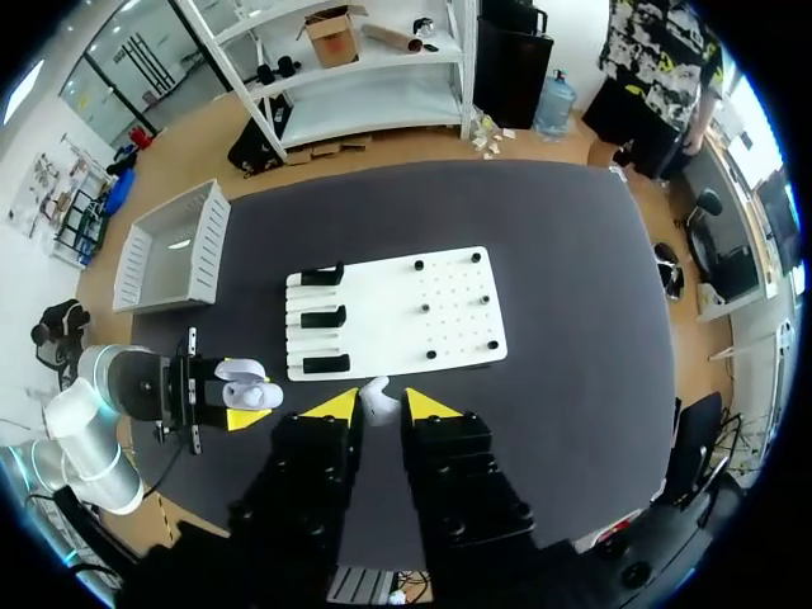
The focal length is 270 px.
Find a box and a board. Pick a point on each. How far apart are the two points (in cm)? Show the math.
Box: pixel (171, 248), depth ≈ 47.0 cm
Board: pixel (432, 317), depth ≈ 34.6 cm
Difference across the image ≈ 58.5 cm
Depth difference = 47.0 - 34.6 = 12.4 cm
Distance = sqrt(difference across the image^2 + depth difference^2) = sqrt(58.5^2 + 12.4^2) = 59.8 cm
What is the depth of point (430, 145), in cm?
134.7
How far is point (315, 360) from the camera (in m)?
0.325
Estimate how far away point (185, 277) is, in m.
0.438
